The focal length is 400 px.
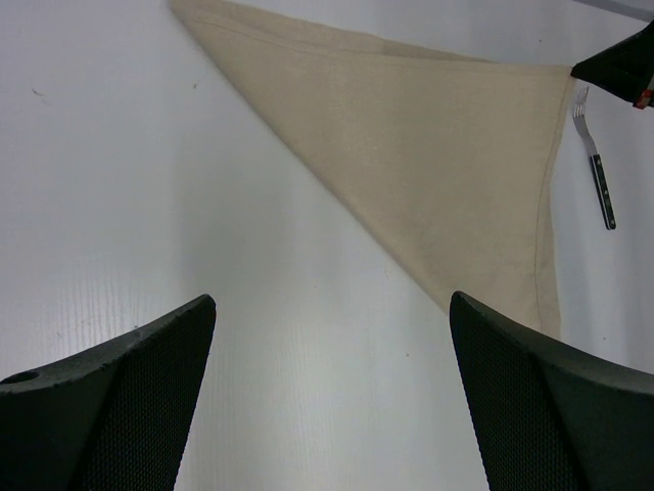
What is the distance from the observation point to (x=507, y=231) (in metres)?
0.524

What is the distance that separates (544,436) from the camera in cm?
8.1

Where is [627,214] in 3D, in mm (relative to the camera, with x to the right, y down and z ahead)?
(464, -52, 622)

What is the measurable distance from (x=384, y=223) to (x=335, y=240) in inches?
2.49

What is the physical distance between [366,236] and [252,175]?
13.8 cm

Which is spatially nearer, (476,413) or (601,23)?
(476,413)

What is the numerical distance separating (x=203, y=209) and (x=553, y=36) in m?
0.570

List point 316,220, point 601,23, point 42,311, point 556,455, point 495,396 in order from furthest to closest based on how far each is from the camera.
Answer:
point 601,23
point 316,220
point 42,311
point 495,396
point 556,455

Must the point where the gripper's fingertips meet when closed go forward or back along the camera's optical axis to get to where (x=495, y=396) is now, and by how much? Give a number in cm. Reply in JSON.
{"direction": "back", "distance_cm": 4.3}

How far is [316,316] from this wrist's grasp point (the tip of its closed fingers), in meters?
0.271

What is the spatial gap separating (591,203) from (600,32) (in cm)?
28.4

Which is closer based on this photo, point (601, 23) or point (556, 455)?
point (556, 455)

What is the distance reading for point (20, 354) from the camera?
0.319 m

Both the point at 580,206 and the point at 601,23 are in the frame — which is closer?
the point at 580,206

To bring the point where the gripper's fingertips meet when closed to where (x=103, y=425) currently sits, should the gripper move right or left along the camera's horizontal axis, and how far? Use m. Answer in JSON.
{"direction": "left", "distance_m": 0.044}

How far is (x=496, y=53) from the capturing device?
54.3 cm

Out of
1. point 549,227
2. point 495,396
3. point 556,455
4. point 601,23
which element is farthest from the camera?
point 601,23

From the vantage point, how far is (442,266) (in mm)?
478

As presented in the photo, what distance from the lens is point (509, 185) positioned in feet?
1.740

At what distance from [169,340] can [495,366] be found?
8.8cm

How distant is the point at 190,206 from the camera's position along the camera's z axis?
1.236 ft

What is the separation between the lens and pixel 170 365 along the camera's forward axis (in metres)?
0.109

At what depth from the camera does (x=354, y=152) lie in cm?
44.4

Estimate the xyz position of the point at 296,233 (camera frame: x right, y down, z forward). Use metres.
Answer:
(-0.037, -0.014, 0.414)

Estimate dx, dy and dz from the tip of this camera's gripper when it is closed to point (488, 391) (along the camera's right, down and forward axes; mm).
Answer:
(45, 21, -39)

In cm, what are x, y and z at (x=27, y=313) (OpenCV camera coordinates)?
(-24.9, 5.4, 32.3)

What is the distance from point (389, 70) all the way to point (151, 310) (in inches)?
14.59
